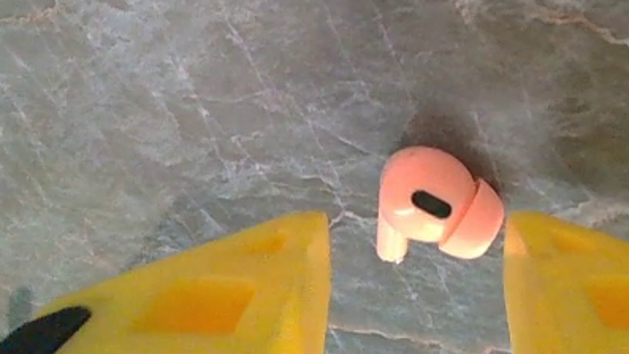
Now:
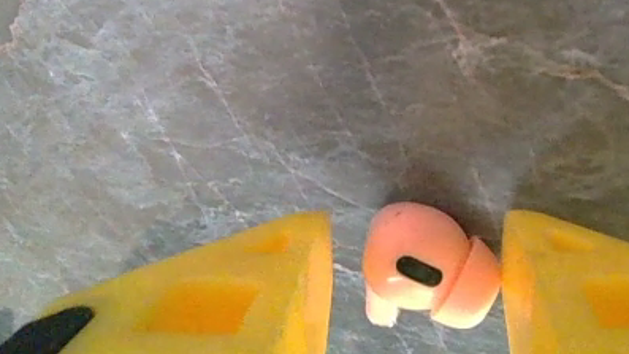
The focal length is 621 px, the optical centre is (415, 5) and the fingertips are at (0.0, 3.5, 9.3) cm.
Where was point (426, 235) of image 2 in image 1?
[436, 174]
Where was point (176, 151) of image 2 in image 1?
[203, 107]
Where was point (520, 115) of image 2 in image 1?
[515, 59]
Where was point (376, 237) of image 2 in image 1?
[389, 175]
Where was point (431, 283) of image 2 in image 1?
[441, 215]
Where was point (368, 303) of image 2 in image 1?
[380, 240]
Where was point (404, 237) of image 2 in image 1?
[416, 174]
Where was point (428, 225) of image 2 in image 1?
[437, 165]
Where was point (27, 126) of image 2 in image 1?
[64, 88]
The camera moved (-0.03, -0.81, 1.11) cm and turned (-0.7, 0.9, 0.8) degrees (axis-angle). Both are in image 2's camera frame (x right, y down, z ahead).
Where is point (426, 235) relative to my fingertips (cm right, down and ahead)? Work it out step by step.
Same point in image 1: (436, 174)
Lens distortion: small
With the camera's turn undone = (436, 174) rotated by (0.7, -0.9, -0.8) degrees = (428, 166)
Disparity in y = 166 - 235 = -69 px
Pixels from centre = 166 - 5 = 161 px
Depth = (focal length * move down - pixels from centre * move ahead) / disparity = (621 * (-0.81) - 161 * 1.11) / (-69) = (-503.01 - 178.71) / (-69) = -681.72 / (-69) = 9.9 cm
Right of the camera = (x - centre x) * depth / focal length = (426 - 415) * 9.9 / 621 = 0.2 cm
Down from the camera = (y - centre y) * depth / focal length = (235 - 5) * 9.9 / 621 = 3.7 cm
Offset = (right, down, depth) - fingertips = (0.2, 3.7, 9.9) - (0.0, 3.5, 9.3) = (0.2, 0.2, 0.6) cm
Would closing now pinch that exact spot? yes
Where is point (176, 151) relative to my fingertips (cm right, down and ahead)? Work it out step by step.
Same point in image 1: (203, 107)
Lens distortion: small
With the camera's turn undone = (203, 107) rotated by (0.7, -0.9, -0.8) degrees = (194, 103)
Disparity in y = 103 - 151 = -48 px
Pixels from centre = 103 - 5 = 98 px
Depth = (focal length * move down - pixels from centre * move ahead) / disparity = (621 * (-0.81) - 98 * 1.11) / (-48) = (-503.01 - 108.78) / (-48) = -611.79 / (-48) = 12.7 cm
Right of the camera = (x - centre x) * depth / focal length = (176 - 415) * 12.7 / 621 = -4.9 cm
Down from the camera = (y - centre y) * depth / focal length = (151 - 5) * 12.7 / 621 = 3.0 cm
Offset = (right, down, depth) - fingertips = (-4.9, 3.0, 12.7) - (0.0, 3.5, 9.3) = (-4.9, -0.5, 3.4) cm
Would closing now pinch that exact spot? no
